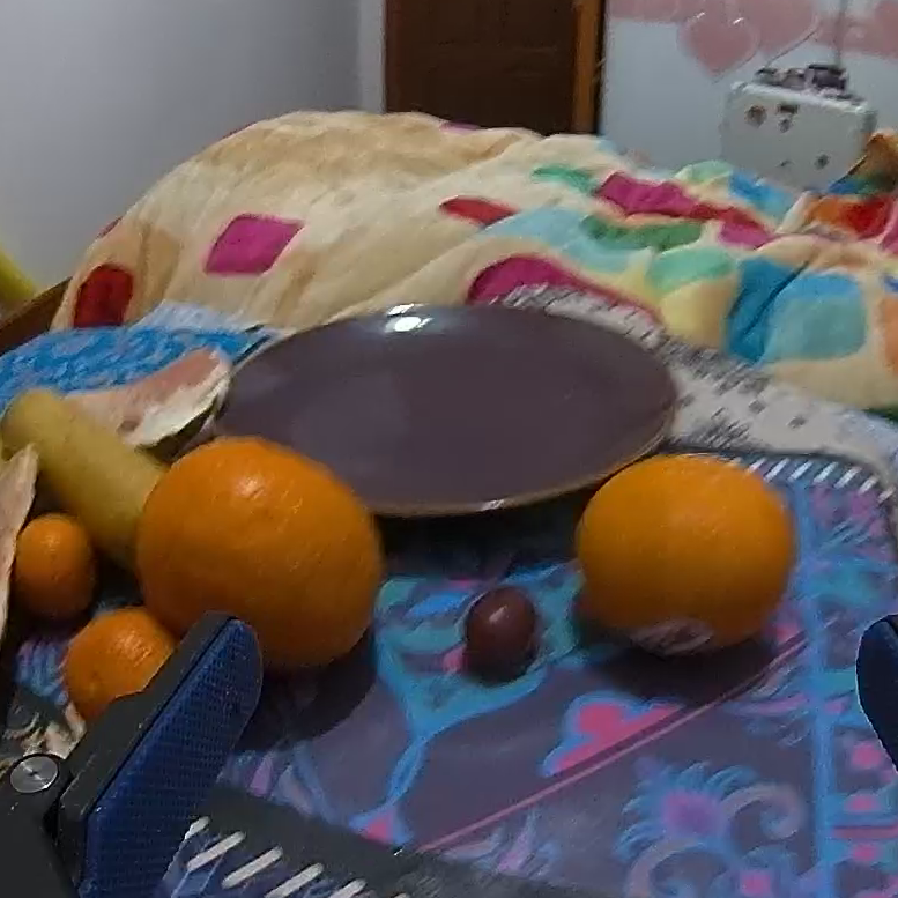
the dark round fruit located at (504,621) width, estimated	2.0 cm
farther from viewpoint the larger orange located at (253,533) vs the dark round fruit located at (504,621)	the dark round fruit
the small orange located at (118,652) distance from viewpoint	13.8 cm
